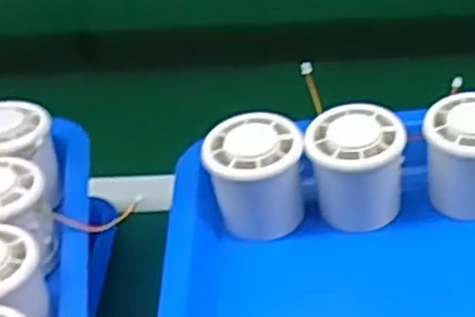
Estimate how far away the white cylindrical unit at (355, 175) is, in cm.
44.0
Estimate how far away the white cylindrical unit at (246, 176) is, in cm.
44.0
